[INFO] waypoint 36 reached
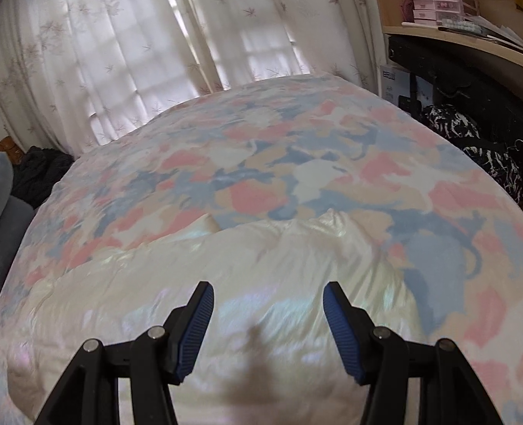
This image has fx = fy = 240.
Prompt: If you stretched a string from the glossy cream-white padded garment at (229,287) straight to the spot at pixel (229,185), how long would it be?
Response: The estimated distance from the spot at pixel (229,185) to the glossy cream-white padded garment at (229,287) is 255 millimeters.

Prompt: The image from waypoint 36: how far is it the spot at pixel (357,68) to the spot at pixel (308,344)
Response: The segment joining the spot at pixel (357,68) and the spot at pixel (308,344) has a length of 1133 millimeters.

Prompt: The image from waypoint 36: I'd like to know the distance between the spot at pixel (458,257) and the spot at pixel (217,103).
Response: A string stretched from the spot at pixel (458,257) to the spot at pixel (217,103) would measure 936 millimeters.

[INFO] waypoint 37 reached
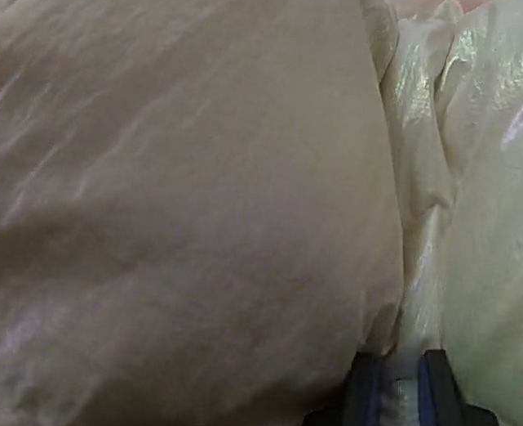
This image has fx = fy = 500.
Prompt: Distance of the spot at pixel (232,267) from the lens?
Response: The distance from the camera to the spot at pixel (232,267) is 85 millimeters.

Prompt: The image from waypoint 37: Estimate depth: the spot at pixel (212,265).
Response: The camera sees the spot at pixel (212,265) at a depth of 83 millimeters.

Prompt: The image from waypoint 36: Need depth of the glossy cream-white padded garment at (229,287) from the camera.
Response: Measured from the camera, the glossy cream-white padded garment at (229,287) is 220 millimeters away.

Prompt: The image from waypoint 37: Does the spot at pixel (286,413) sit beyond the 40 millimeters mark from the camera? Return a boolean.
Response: True

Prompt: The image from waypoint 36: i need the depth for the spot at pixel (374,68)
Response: The photo places the spot at pixel (374,68) at a depth of 910 millimeters.

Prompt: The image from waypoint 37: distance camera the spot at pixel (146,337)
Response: The camera is separated from the spot at pixel (146,337) by 74 millimeters.

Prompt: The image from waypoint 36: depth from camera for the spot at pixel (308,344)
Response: In camera coordinates, the spot at pixel (308,344) has a depth of 163 millimeters.

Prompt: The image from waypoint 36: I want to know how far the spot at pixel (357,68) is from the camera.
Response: The estimated depth of the spot at pixel (357,68) from the camera is 881 millimeters.

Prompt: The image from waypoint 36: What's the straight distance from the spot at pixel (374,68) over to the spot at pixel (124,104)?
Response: The estimated distance from the spot at pixel (124,104) to the spot at pixel (374,68) is 1354 millimeters.

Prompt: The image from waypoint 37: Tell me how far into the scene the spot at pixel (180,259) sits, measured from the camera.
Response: Relative to the camera, the spot at pixel (180,259) sits at a depth of 80 millimeters.

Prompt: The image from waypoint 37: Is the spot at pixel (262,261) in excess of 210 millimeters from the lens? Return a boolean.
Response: False

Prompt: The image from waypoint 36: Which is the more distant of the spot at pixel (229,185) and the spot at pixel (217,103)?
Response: For the spot at pixel (229,185) versus the spot at pixel (217,103), the deeper object is the spot at pixel (217,103).

